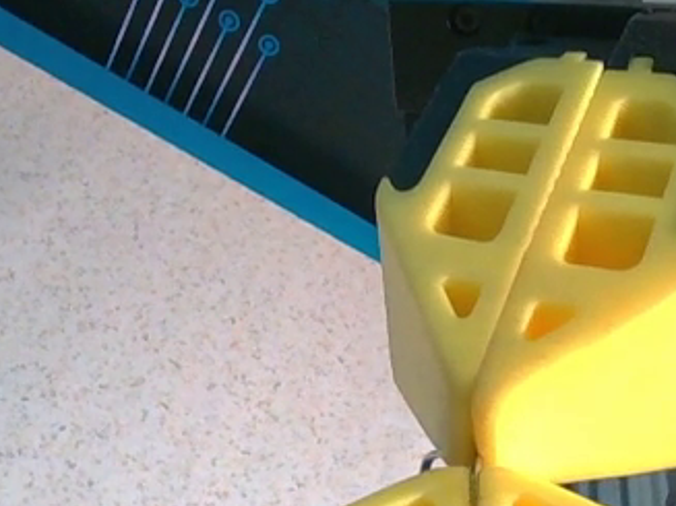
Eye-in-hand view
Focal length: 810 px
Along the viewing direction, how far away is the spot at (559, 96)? Approx. 5 in
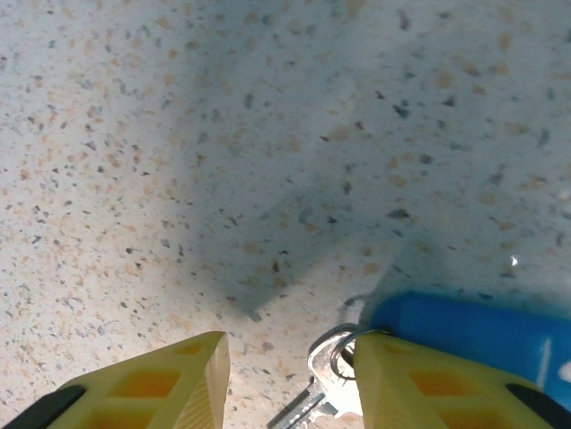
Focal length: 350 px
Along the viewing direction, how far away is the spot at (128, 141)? Approx. 4 in
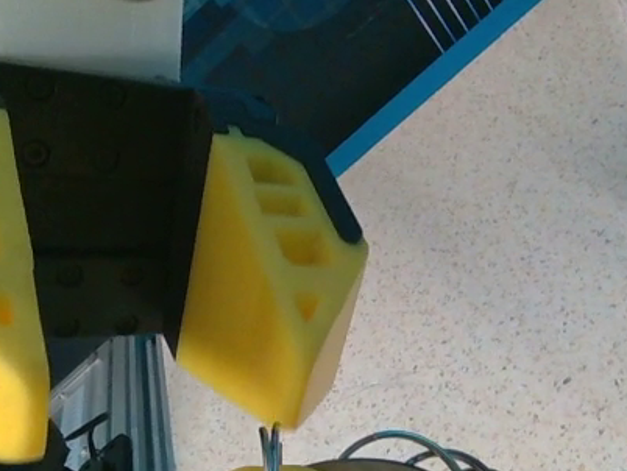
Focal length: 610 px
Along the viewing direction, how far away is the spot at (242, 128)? Approx. 5 in
